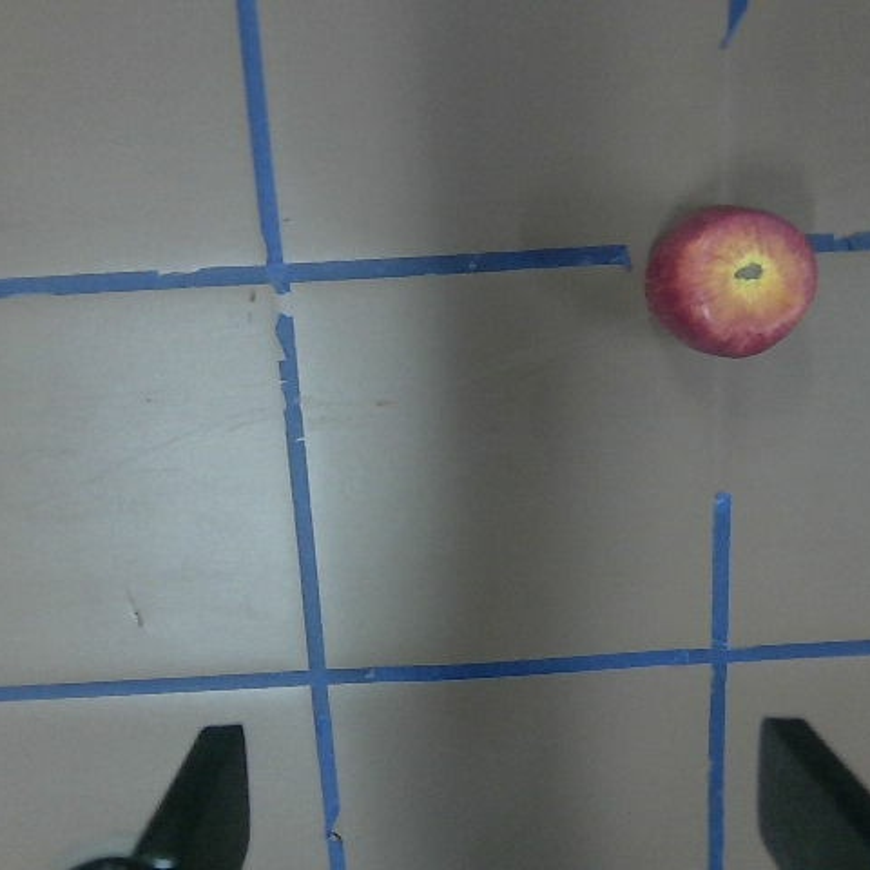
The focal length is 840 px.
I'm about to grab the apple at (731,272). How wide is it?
Somewhere near 76 millimeters.
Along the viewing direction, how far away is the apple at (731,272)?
It's roughly 387 millimeters from the lens.
